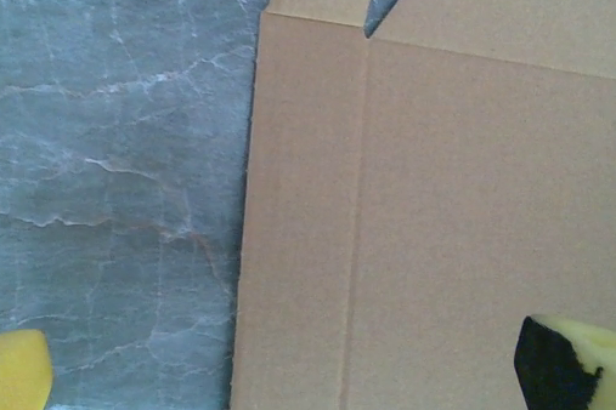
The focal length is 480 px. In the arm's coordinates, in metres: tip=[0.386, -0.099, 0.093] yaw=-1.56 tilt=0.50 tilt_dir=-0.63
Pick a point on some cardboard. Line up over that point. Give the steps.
Cardboard: pixel (459, 169)
Going straight down, the gripper lands at: (212, 252)
Gap right in the picture ~ 0.101 m
Gap up in the picture ~ 0.026 m
Picture right, in the arm's axes = (cos(yaw), sin(yaw)) = (cos(-1.56), sin(-1.56)) = (0.011, -1.000)
Picture up, in the arm's axes = (-sin(yaw), cos(yaw)) = (1.000, 0.011)
Move = gap right * picture right + gap up * picture up = 0.101 * (0.011, -1.000) + 0.026 * (1.000, 0.011) = (0.027, -0.101) m
Goal = tip + move = (0.386, -0.099) + (0.027, -0.101) = (0.413, -0.200) m
Distance to move = sqrt(0.027**2 + (-0.101)**2) = 0.105 m
Already lined up (within 0.02 m)? 0.105 >= 0.02, so no
